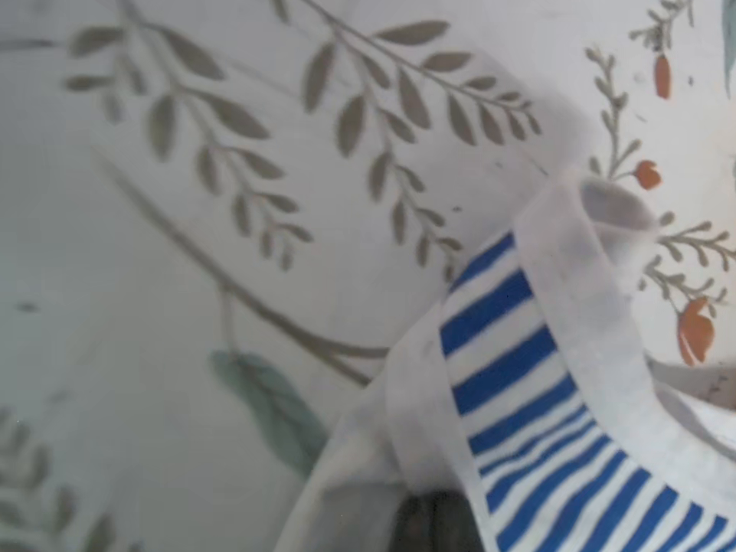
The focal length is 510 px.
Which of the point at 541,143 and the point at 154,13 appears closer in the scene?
the point at 154,13

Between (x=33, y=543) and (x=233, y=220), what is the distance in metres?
0.049

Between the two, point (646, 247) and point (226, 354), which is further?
point (646, 247)

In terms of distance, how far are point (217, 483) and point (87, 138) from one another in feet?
0.170

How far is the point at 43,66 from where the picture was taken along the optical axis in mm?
75

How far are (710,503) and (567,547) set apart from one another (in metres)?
0.038

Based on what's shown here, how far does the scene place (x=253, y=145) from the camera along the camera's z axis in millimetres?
85

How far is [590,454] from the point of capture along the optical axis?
9.7cm

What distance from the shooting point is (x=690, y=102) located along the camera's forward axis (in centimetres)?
11.6

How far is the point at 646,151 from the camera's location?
0.112 m

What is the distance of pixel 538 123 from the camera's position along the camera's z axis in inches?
4.00

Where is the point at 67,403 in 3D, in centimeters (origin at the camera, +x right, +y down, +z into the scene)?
(-4.1, 1.6, 8.0)

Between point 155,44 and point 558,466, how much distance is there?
95 millimetres

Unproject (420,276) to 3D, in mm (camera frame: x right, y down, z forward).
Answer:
(10, 0, 96)

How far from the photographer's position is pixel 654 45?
110 millimetres

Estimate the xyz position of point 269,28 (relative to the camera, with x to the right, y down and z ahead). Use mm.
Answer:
(-15, -38, 83)

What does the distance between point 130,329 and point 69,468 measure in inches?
0.75

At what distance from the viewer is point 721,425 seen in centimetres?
11.1

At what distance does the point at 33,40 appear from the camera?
75 mm

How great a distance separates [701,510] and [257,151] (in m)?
0.118
